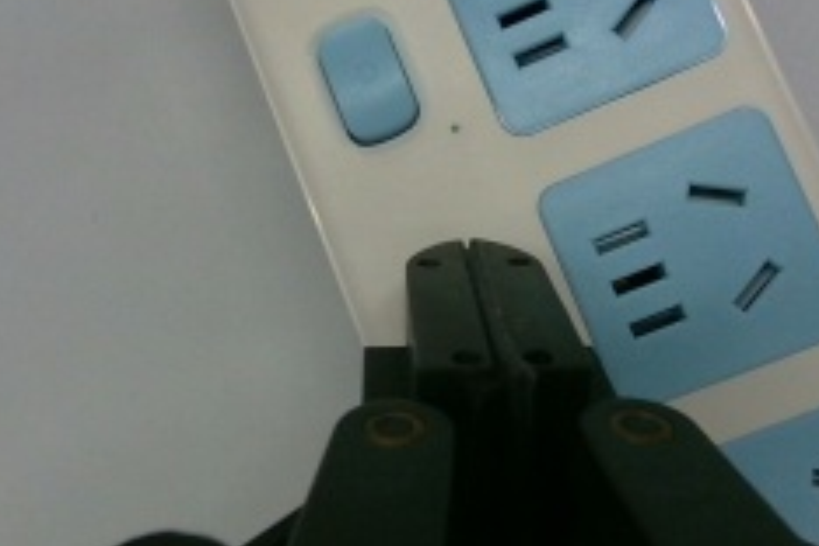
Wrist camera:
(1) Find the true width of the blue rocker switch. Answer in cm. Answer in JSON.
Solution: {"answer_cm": 1.1}
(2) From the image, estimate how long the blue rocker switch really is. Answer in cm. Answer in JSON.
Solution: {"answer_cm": 1.8}
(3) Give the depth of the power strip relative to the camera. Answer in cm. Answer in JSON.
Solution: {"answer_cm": 10.8}
